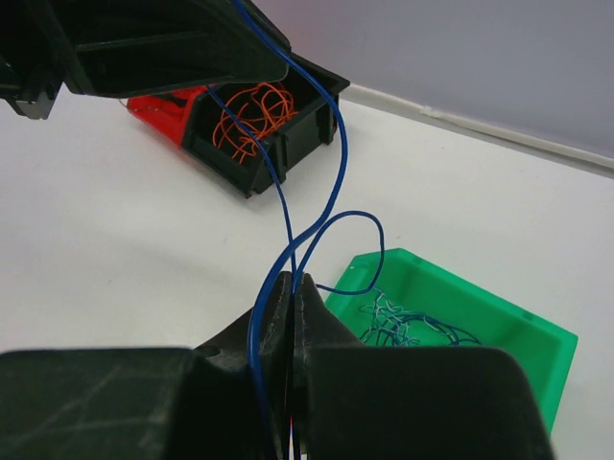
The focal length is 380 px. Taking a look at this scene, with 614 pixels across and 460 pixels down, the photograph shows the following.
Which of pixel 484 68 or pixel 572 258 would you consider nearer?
pixel 572 258

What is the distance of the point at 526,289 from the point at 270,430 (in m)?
0.381

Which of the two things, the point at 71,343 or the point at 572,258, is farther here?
the point at 572,258

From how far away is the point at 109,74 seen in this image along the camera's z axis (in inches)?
5.90

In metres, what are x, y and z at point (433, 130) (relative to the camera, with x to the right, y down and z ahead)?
(0.166, -0.137, 0.506)

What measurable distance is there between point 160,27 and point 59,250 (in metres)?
0.370

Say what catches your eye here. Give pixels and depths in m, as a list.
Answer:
- black bin (289, 144): 0.426 m

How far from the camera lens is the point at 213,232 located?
42.4 centimetres

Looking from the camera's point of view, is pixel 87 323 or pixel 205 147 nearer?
pixel 87 323

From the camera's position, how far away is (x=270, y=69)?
161 millimetres

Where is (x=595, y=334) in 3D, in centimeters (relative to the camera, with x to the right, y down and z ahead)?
(26.3, 9.4, 34.4)

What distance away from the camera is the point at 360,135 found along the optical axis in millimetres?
505

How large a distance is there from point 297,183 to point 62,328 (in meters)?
0.290

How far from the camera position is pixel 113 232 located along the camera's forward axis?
0.429 metres

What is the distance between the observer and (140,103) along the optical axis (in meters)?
0.487

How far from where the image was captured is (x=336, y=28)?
524 millimetres

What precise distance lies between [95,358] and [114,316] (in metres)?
0.385

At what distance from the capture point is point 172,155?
1.625 ft
